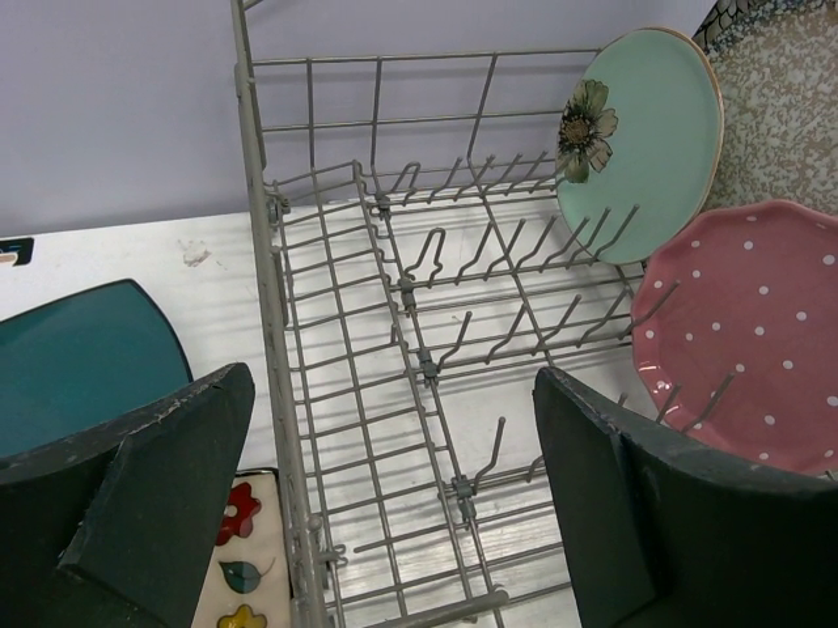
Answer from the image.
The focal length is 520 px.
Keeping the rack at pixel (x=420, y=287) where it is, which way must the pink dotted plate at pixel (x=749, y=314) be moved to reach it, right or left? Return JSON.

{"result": "left"}

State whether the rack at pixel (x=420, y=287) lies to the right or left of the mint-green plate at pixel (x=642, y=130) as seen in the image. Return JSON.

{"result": "left"}

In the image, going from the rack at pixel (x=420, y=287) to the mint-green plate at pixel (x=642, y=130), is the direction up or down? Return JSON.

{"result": "up"}

